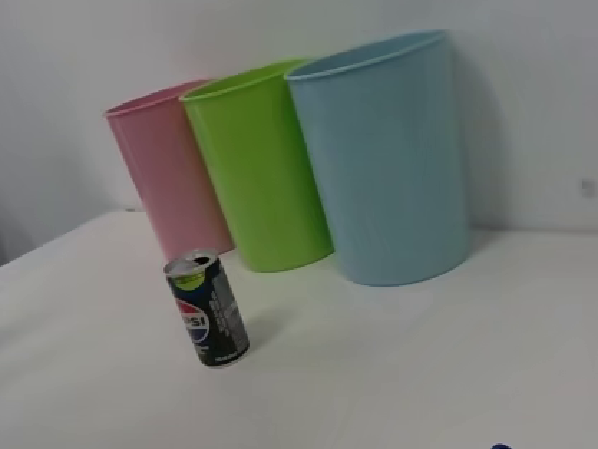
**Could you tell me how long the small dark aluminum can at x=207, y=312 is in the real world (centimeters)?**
11.0 cm

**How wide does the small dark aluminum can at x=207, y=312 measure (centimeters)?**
5.2 cm

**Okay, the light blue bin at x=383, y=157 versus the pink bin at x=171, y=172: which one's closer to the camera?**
the light blue bin

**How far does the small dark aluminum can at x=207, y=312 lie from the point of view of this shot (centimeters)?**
51.2 cm

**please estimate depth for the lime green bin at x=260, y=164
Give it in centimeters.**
63.1 cm

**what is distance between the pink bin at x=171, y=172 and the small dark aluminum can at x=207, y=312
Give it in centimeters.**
30.4 cm

